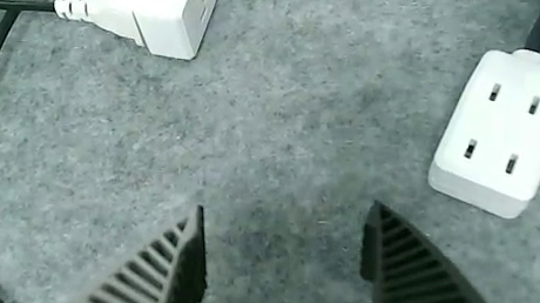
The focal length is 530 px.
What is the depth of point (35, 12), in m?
0.252
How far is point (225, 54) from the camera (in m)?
0.220
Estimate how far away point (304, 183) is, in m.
0.187
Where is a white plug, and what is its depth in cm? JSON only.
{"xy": [492, 155], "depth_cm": 15.9}
